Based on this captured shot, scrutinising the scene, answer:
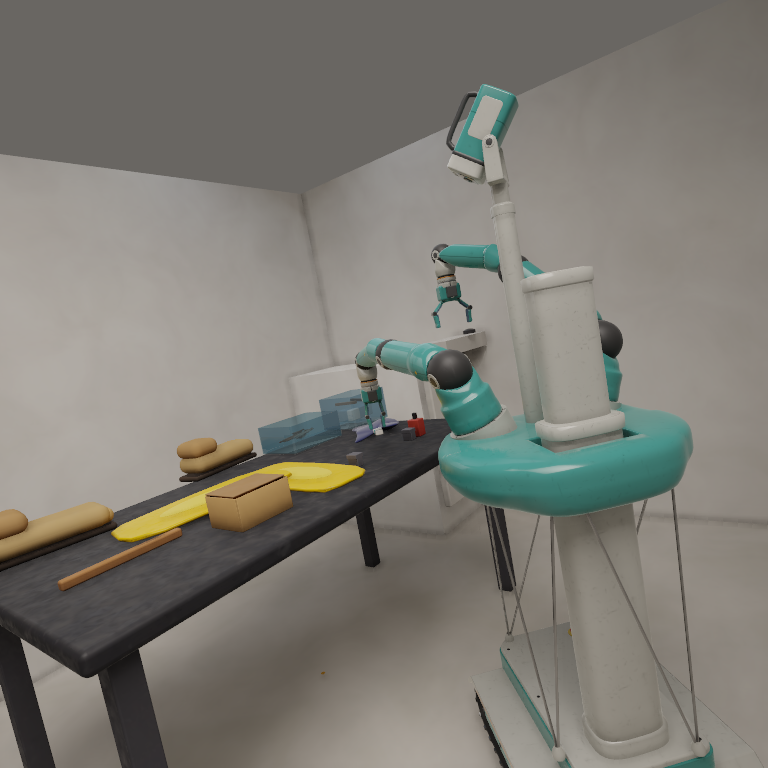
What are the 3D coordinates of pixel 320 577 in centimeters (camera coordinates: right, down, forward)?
(-32.9, 100.3, 267.9)

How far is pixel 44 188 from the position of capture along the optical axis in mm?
2381

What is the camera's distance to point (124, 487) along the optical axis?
2.551 metres

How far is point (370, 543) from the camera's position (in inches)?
104.99

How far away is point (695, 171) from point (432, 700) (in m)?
2.382

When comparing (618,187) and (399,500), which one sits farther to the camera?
(399,500)

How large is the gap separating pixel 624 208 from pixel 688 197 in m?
0.265

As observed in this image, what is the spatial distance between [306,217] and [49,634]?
125.31 inches

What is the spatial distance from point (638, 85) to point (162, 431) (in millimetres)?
2848

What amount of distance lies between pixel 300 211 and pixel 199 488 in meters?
2.390

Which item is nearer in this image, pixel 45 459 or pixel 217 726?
pixel 217 726

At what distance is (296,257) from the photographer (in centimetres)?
359.1

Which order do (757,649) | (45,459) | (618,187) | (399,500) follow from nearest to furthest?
(757,649)
(45,459)
(618,187)
(399,500)

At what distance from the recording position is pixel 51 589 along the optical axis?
1.182 m

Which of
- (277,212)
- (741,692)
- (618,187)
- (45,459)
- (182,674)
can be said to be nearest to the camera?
(741,692)

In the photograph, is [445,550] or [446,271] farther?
[445,550]

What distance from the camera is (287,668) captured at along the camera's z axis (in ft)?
6.454

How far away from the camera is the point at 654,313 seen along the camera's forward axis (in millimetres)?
2480

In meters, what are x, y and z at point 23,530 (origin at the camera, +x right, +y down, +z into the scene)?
(-0.981, 0.398, 1.406)

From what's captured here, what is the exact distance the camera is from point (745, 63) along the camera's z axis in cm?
210.8

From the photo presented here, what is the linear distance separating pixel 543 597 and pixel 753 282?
161.9 centimetres

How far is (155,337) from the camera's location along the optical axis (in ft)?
8.990

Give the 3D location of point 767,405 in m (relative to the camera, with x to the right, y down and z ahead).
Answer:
(1.695, 0.095, 2.284)
